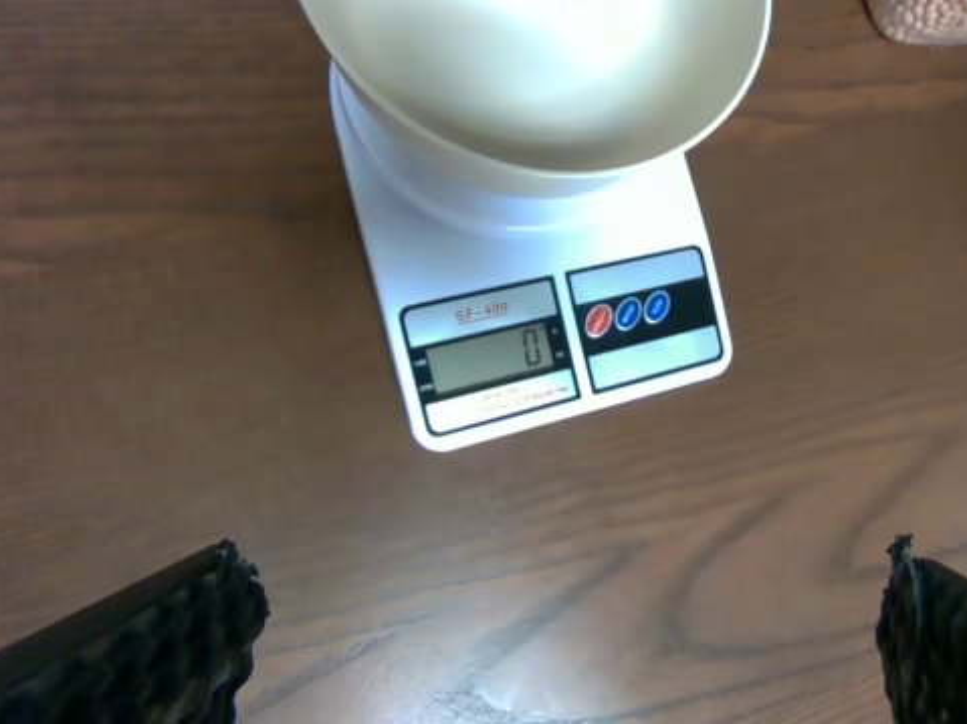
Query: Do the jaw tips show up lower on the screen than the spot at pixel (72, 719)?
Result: no
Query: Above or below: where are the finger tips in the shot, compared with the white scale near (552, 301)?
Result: below
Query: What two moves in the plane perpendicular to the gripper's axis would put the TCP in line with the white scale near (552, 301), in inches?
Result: 0.4 in left / 1.2 in down
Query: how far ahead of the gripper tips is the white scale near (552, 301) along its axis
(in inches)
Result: 7.8 in
